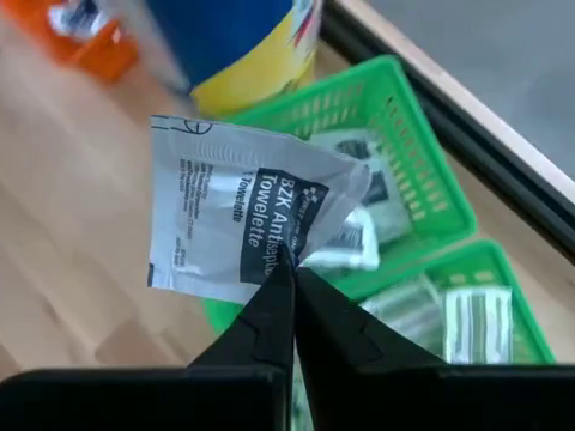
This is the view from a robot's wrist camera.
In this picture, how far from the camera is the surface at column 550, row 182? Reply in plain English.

The distance from the camera to the surface at column 550, row 182 comes out to 254 millimetres.

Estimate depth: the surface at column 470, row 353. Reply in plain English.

The camera is separated from the surface at column 470, row 353 by 203 millimetres.

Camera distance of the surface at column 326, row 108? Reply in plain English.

The distance between the lens and the surface at column 326, row 108 is 248 millimetres.

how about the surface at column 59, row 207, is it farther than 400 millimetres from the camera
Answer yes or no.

No

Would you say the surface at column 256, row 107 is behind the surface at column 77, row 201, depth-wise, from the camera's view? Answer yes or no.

No

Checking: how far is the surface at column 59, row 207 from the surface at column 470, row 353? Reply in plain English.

The actual distance between the surface at column 59, row 207 and the surface at column 470, row 353 is close to 278 millimetres.

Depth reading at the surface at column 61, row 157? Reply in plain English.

The camera is separated from the surface at column 61, row 157 by 276 millimetres.

